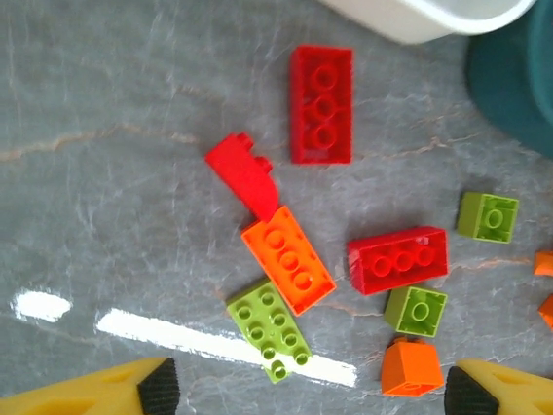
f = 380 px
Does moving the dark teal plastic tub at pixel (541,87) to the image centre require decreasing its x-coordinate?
yes

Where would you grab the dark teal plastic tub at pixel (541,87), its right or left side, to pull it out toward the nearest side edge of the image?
right

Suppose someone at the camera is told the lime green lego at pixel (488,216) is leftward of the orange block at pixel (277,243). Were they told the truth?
no

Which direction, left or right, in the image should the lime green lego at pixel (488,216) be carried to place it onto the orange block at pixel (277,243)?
left

